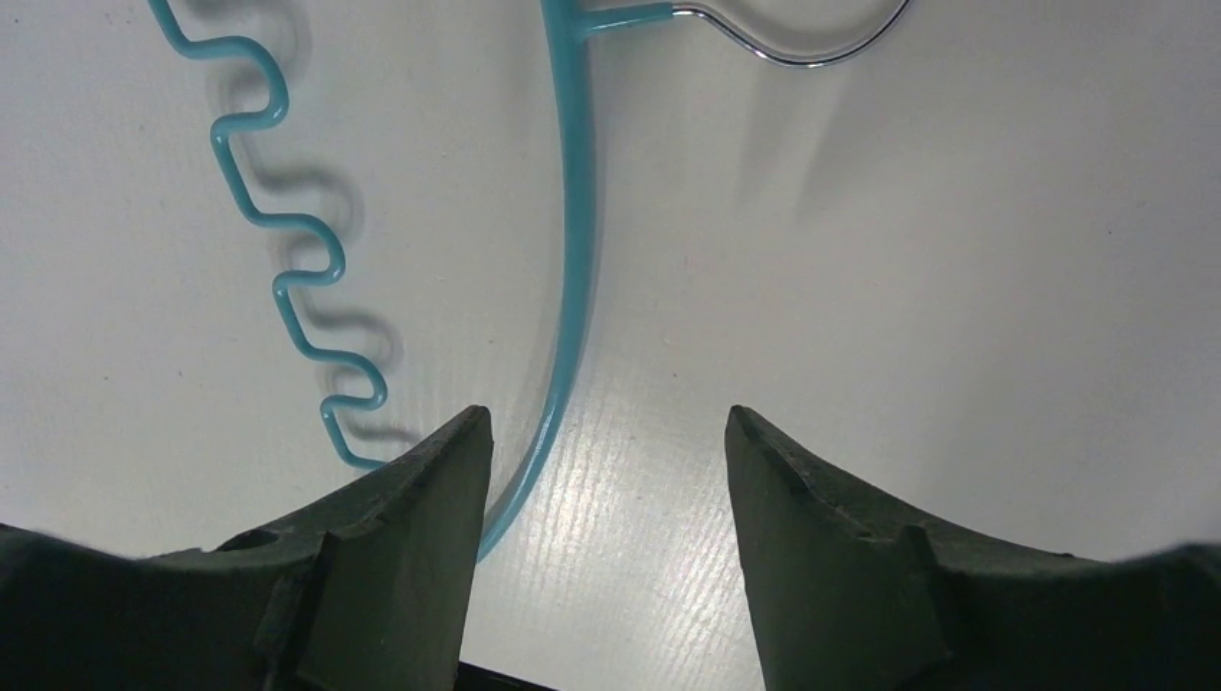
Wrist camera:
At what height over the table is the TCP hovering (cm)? 4.8
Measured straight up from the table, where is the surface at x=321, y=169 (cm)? 0.0
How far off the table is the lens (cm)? 16.6
